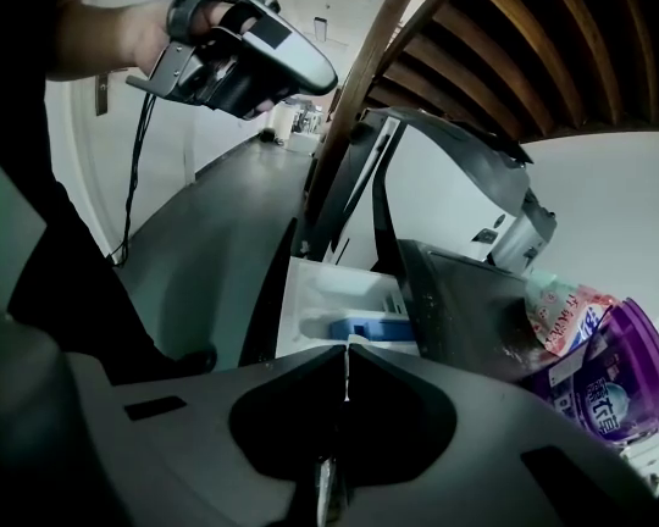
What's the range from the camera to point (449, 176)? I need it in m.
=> Somewhere near 0.35 metres.
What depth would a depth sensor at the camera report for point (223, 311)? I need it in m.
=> About 0.90 metres.
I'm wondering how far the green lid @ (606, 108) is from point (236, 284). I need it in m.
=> I don't see the green lid anywhere in the frame.
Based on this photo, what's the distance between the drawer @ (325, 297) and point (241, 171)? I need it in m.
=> Straight line: 2.33 metres.
